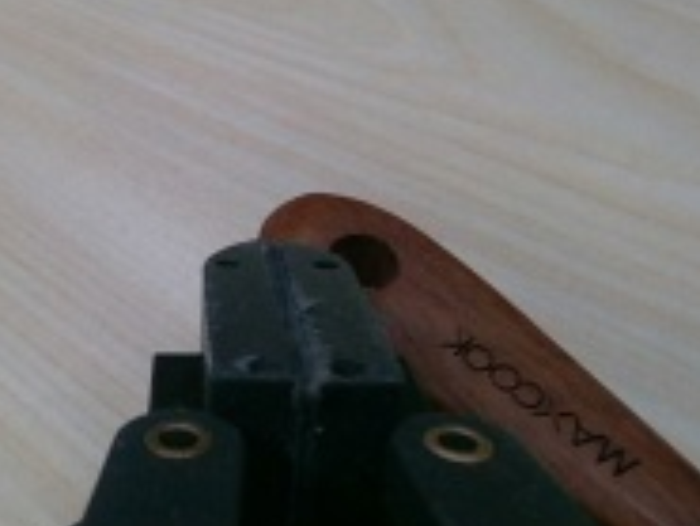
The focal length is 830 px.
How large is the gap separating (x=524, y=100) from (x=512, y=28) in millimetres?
19

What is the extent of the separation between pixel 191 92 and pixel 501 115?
56mm

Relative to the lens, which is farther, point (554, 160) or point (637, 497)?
point (554, 160)

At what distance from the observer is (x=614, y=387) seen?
123 millimetres

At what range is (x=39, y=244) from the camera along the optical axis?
0.440 ft

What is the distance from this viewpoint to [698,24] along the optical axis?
16.4 cm

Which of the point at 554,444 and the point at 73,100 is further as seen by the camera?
the point at 73,100

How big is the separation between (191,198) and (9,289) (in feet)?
0.113

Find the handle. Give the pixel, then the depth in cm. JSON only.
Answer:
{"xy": [524, 376], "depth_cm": 9.0}

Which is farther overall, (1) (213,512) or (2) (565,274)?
(2) (565,274)

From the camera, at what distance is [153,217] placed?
0.451 ft

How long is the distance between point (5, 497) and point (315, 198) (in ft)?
0.198

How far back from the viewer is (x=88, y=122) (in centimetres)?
15.0

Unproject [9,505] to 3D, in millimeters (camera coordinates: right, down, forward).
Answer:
(-47, 34, 109)

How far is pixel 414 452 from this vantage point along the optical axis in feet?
0.230

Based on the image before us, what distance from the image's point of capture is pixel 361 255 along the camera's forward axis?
4.17 inches

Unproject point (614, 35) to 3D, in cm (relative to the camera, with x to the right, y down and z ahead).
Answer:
(4.8, -4.2, 16.3)

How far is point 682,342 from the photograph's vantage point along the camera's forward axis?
0.127 m
